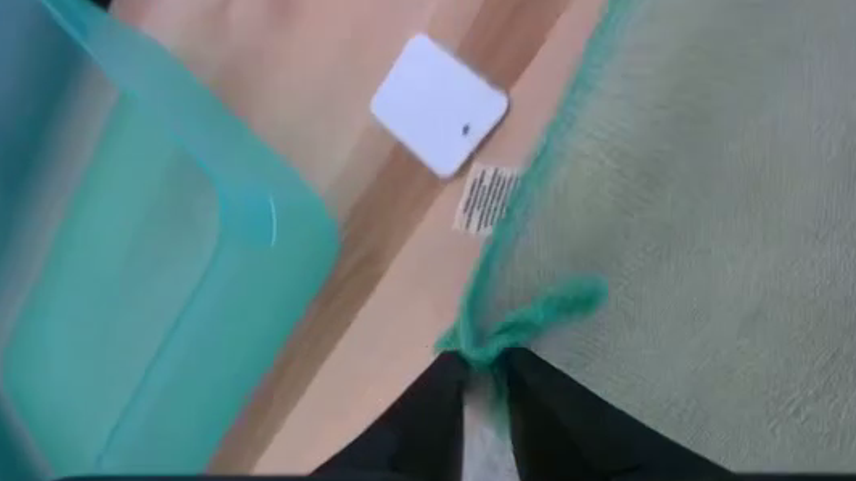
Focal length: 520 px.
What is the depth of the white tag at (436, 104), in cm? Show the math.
True span: about 3.6 cm
Opposite edges: (405, 147), (465, 66)
Apparent span = sqrt((465 - 405)^2 + (147 - 66)^2) = 101 px
Distance = focal length * true span / apparent span = 520 * 3.6 / 101 = 18.5 cm
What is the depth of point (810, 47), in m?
0.139
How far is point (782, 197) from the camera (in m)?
0.143
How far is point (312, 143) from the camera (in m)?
0.216
